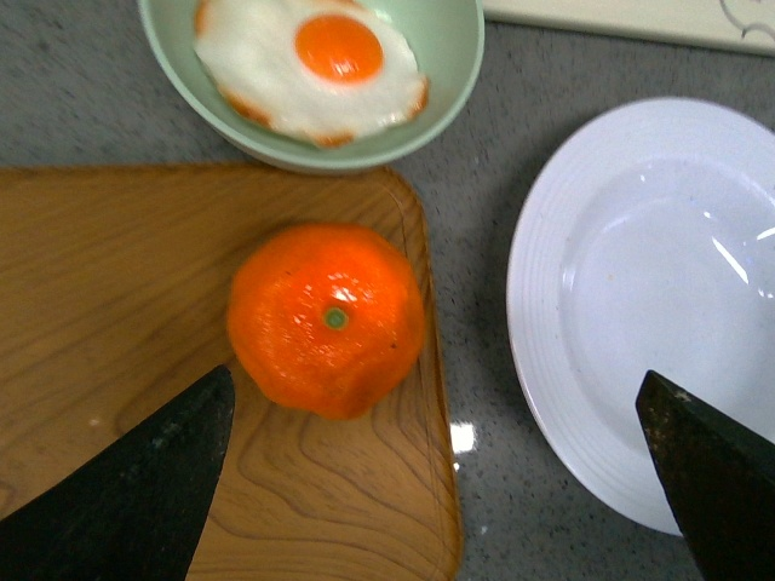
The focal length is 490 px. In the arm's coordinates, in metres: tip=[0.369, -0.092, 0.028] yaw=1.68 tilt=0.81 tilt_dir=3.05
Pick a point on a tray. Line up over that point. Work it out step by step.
Tray: pixel (119, 257)
Going straight down, the gripper lands at: (371, 401)
Error right in the image ≈ -0.100 m
Error up in the image ≈ 0.057 m
Image right, in the arm's axes = (cos(yaw), sin(yaw)) = (cos(1.68), sin(1.68)) = (-0.109, 0.994)
Image up, in the arm's axes = (-sin(yaw), cos(yaw)) = (-0.994, -0.109)
Move = error right · image right + error up · image up = -0.100 · (-0.109, 0.994) + 0.057 · (-0.994, -0.109) = (-0.046, -0.106) m
New position = tip + move = (0.369, -0.092) + (-0.046, -0.106) = (0.323, -0.198) m
Length of the move = √((-0.046)² + (-0.106)²) = 0.116 m
Lined up before moving (within 0.02 m)? 0.116 ≥ 0.02, so no
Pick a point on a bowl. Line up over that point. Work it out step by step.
Bowl: pixel (442, 30)
Going straight down, the gripper lands at: (371, 401)
Error right in the image ≈ 0.028 m
Error up in the image ≈ 0.165 m
Image right, in the arm's axes = (cos(yaw), sin(yaw)) = (cos(1.68), sin(1.68)) = (-0.109, 0.994)
Image up, in the arm's axes = (-sin(yaw), cos(yaw)) = (-0.994, -0.109)
Move = error right · image right + error up · image up = 0.028 · (-0.109, 0.994) + 0.165 · (-0.994, -0.109) = (-0.167, 0.010) m
New position = tip + move = (0.369, -0.092) + (-0.167, 0.010) = (0.202, -0.082) m
Length of the move = √((-0.167)² + 0.010²) = 0.167 m
Lined up before moving (within 0.02 m)? 0.167 ≥ 0.02, so no
